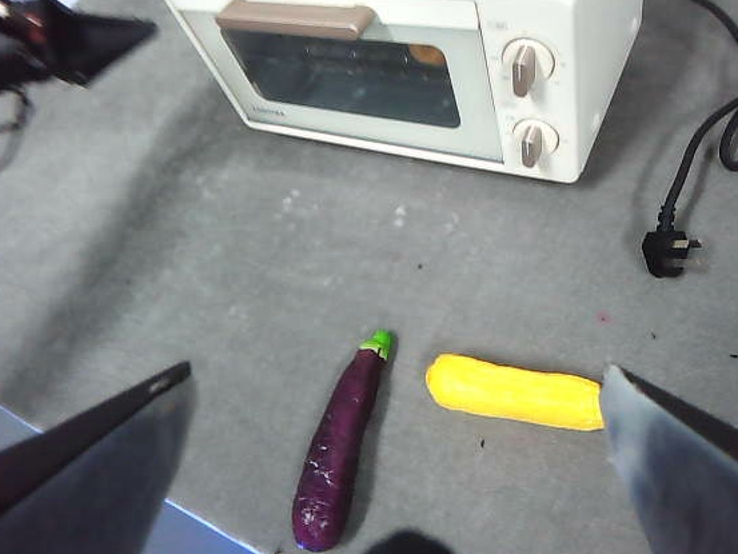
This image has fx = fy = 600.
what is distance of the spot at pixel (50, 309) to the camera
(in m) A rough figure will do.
0.62 m
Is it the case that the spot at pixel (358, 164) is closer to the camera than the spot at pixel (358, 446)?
nope
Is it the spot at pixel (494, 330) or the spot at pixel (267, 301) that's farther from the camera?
the spot at pixel (267, 301)
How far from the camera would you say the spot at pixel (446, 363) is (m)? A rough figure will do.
0.43 m
